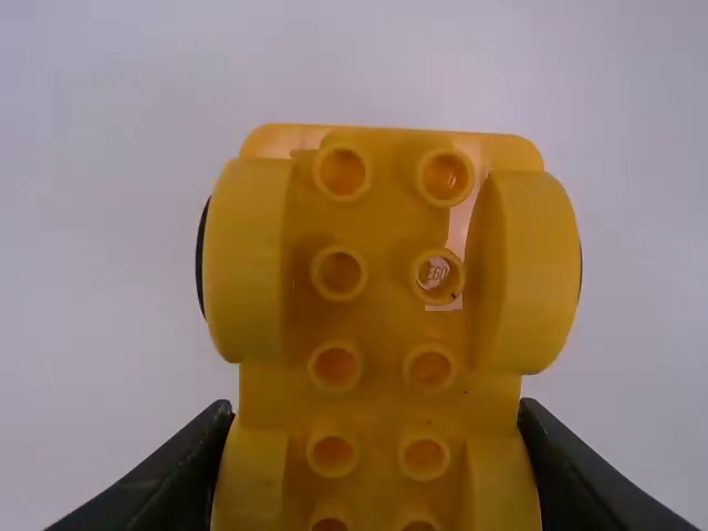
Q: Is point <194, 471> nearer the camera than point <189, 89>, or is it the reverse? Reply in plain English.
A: Comparing how far point <194, 471> and point <189, 89> are from the camera, the nearer is point <194, 471>.
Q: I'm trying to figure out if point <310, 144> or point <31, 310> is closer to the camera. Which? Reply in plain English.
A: Checking point <310, 144> against point <31, 310>, the one with less depth is point <310, 144>.
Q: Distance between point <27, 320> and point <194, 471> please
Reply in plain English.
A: Measured point to point, point <27, 320> and point <194, 471> are 8.1 inches apart.
